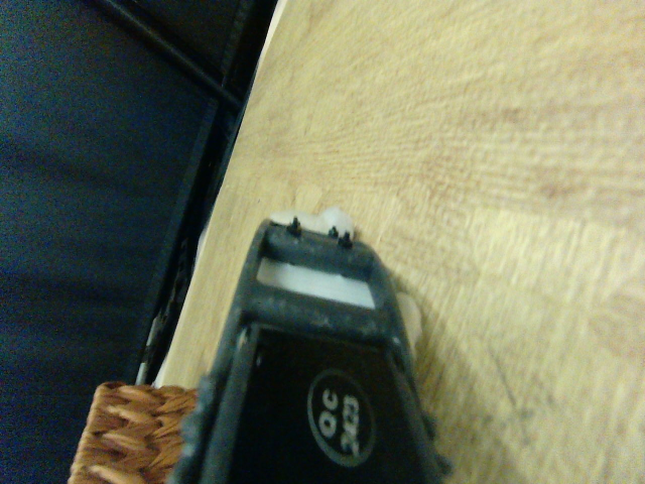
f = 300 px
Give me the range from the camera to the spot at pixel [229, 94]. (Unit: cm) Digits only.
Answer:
49.4
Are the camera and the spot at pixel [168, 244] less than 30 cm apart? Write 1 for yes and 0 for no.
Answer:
0
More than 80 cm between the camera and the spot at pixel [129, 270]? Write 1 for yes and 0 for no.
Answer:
0
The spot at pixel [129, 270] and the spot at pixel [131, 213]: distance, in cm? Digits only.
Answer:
9.2
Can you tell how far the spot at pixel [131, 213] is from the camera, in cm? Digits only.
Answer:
46.6
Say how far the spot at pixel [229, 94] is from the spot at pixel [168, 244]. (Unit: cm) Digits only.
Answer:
27.0
